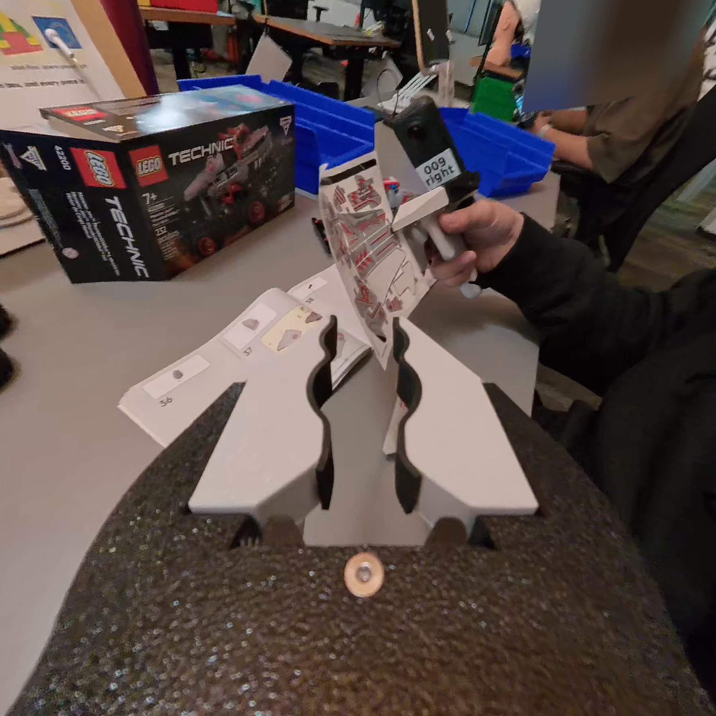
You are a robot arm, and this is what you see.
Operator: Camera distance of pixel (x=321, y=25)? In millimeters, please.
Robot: 2933 mm
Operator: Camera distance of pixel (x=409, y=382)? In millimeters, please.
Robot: 102 mm
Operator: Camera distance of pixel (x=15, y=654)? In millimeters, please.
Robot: 174 mm
